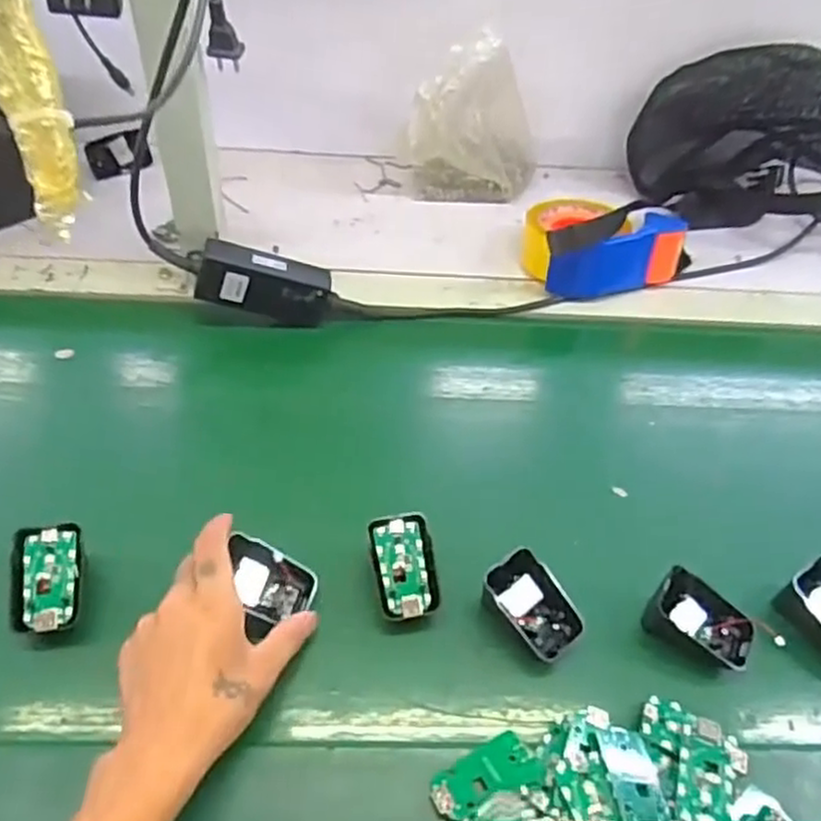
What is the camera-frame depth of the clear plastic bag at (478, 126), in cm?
78.4
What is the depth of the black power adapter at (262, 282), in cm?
64.7
